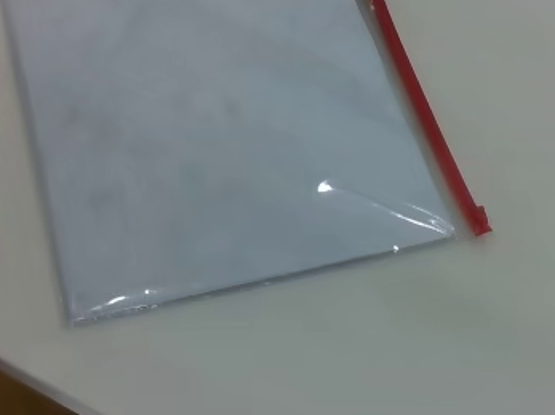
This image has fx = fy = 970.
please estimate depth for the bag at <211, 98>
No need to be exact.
Roughly 23 inches from the viewpoint.

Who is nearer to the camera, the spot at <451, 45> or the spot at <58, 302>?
That would be the spot at <58, 302>.

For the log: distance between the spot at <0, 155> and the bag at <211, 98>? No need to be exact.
The distance is about 5 inches.

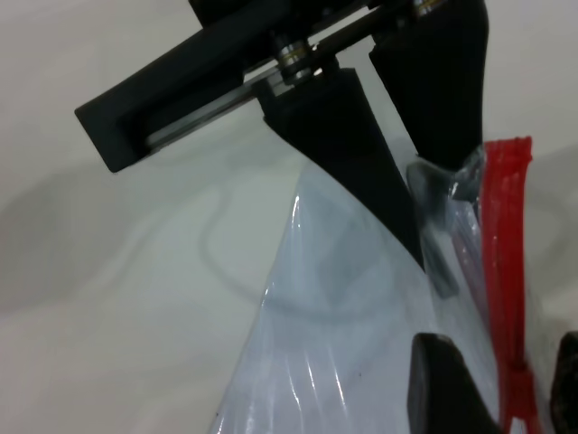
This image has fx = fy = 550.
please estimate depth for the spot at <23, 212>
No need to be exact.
Roughly 17 inches from the viewpoint.

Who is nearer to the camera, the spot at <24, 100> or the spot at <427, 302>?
That would be the spot at <427, 302>.

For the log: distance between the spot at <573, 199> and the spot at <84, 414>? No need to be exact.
The distance is about 12 inches.

